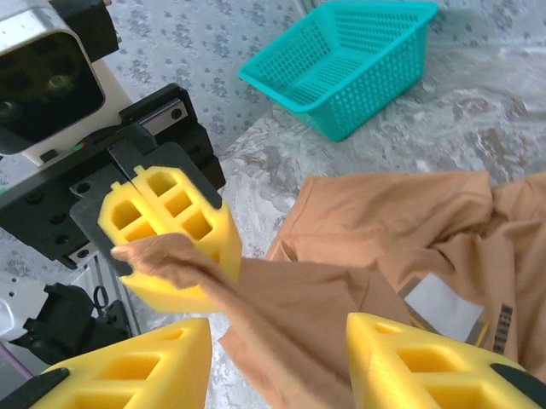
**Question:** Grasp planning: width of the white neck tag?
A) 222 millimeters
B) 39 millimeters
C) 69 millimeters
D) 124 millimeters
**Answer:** B)

